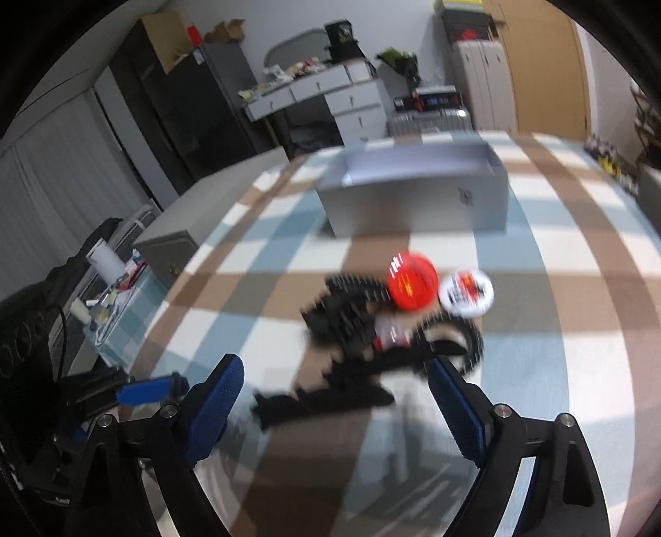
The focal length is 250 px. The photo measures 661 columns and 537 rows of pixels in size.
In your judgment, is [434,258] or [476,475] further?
[434,258]

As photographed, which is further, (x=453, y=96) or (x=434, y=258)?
(x=453, y=96)

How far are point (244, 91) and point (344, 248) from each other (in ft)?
6.646

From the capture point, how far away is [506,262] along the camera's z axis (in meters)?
0.181

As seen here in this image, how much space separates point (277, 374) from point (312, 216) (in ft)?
0.736

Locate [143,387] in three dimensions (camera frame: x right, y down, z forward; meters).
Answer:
(-0.134, 0.069, 0.128)

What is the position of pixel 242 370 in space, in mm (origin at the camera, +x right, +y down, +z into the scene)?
(-45, 40, 110)

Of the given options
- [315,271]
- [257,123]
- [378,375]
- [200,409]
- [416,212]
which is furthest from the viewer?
[257,123]

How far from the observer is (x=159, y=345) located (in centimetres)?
25.9

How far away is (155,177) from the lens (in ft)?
7.155

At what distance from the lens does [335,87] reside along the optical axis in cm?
121.6

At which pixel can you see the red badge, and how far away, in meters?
(412,285), 0.177 meters

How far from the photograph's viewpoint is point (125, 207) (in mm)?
2203

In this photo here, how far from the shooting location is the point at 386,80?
4.506ft

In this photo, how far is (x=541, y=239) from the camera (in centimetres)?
18.1

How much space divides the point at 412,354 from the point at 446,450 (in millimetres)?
62

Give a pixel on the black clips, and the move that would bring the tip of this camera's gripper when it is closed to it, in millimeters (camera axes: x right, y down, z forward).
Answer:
(351, 322), offset (8, -13, 35)

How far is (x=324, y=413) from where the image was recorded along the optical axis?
0.149 m

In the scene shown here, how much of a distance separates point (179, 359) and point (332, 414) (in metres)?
0.185
